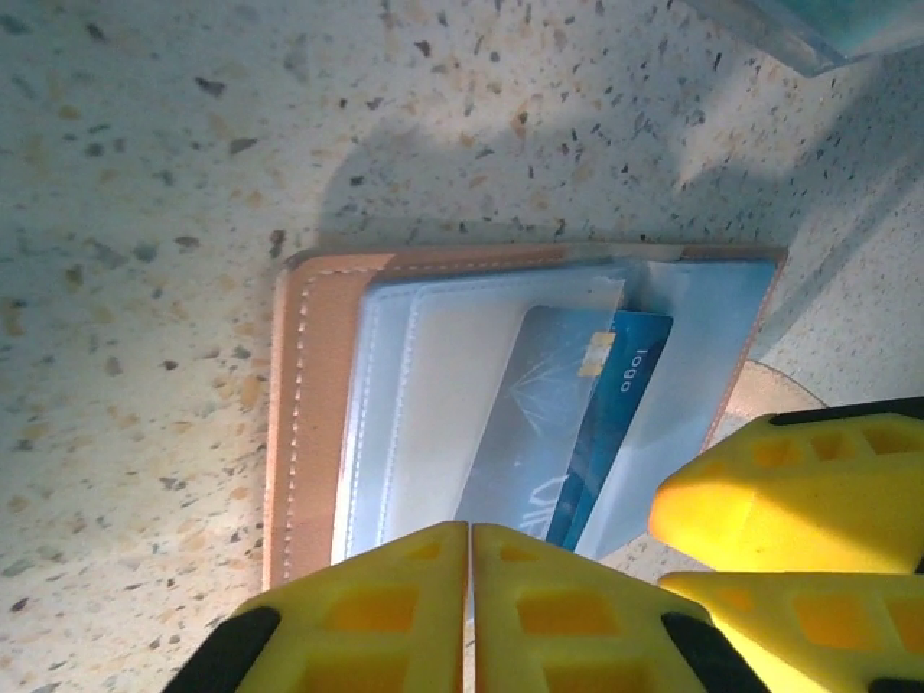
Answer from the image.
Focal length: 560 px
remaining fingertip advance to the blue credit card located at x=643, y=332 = 5.3 centimetres
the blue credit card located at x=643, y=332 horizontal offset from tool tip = right: 4.1 centimetres
